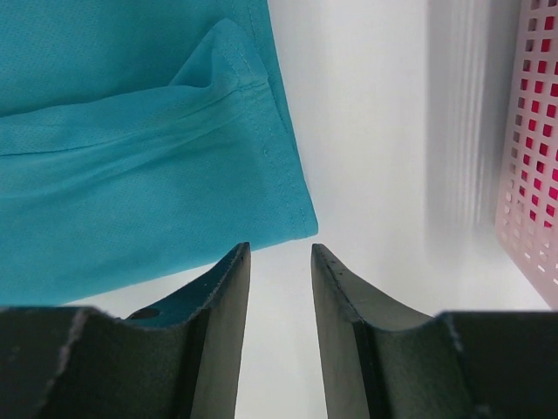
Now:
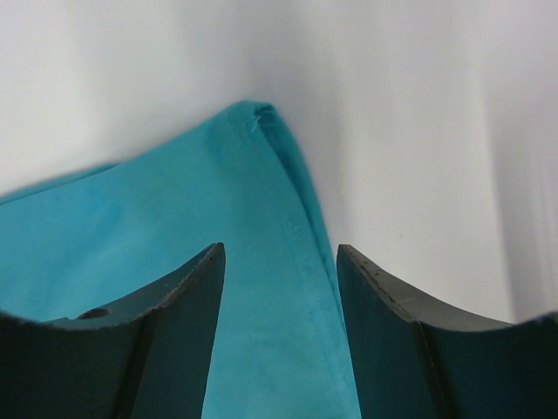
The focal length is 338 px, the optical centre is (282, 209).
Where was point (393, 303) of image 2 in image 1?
on the gripper
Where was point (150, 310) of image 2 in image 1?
on the gripper
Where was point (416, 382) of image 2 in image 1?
on the gripper
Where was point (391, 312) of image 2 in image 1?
on the gripper
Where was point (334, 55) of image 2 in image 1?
out of view
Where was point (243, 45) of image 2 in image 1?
out of view
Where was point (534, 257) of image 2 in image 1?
out of view
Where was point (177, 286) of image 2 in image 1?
on the gripper
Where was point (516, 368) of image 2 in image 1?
on the gripper
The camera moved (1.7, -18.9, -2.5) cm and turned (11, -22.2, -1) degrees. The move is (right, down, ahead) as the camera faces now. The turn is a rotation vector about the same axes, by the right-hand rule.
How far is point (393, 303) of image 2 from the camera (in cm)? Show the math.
In image 1: it moves with the camera, so can't triangulate
Estimated depth ≈ 8.1 cm
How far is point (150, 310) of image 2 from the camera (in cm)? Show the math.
In image 1: it moves with the camera, so can't triangulate
Estimated depth ≈ 7.4 cm
